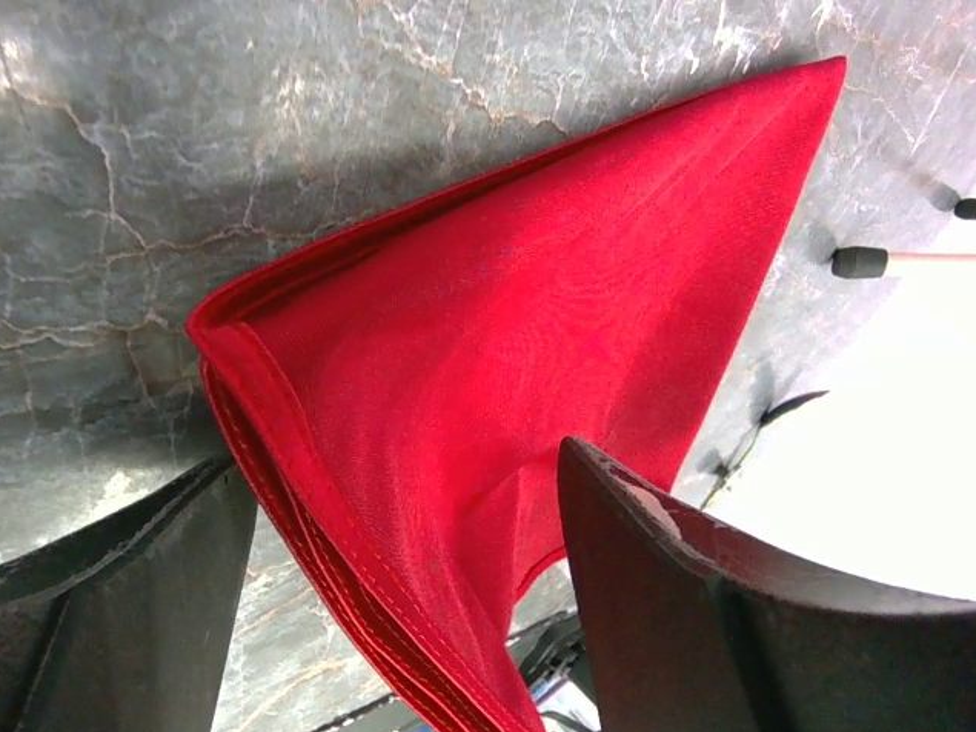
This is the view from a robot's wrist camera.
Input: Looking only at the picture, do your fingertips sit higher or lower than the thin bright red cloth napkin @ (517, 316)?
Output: In the picture, the fingertips appear lower than the thin bright red cloth napkin @ (517, 316).
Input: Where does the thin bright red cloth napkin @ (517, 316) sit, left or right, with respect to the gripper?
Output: Should be right.
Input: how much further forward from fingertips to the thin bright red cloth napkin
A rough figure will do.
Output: Approximately 43mm.
